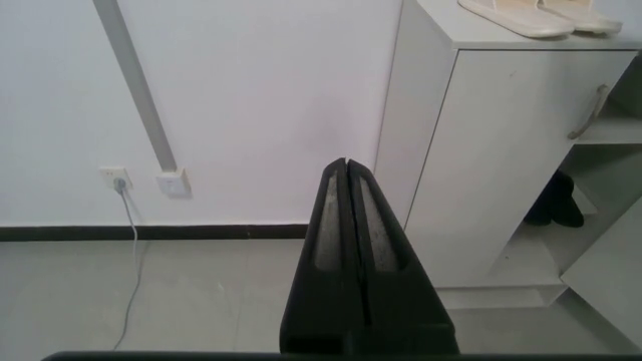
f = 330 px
Q1. Tell me how far into the scene the point at (502, 55) sits, measured from the camera.
A: 73.2 centimetres
B: 150.3 centimetres
C: 17.4 centimetres
D: 35.7 centimetres
A1. D: 35.7 centimetres

Q2. i need the depth for the point at (467, 43)
A: 59.7 centimetres
B: 103.4 centimetres
C: 34.4 centimetres
D: 179.2 centimetres
A2. C: 34.4 centimetres

Q3. Which object lies further away from the lens, the point at (630, 51) or the point at (127, 129)?
A: the point at (630, 51)
B: the point at (127, 129)
A3. B: the point at (127, 129)

Q4. distance from the point at (467, 43) to the point at (127, 129)?
A: 64.7 centimetres
B: 102.1 centimetres
A4. A: 64.7 centimetres

Q5. How far into the scene is the point at (114, 316), counting from the camera?
A: 146.5 centimetres
B: 279.0 centimetres
C: 40.4 centimetres
D: 77.0 centimetres
A5. D: 77.0 centimetres

Q6. dist the point at (379, 101) to the point at (114, 316)?
A: 24.9 centimetres
B: 44.1 centimetres
C: 138.4 centimetres
D: 78.1 centimetres
A6. D: 78.1 centimetres

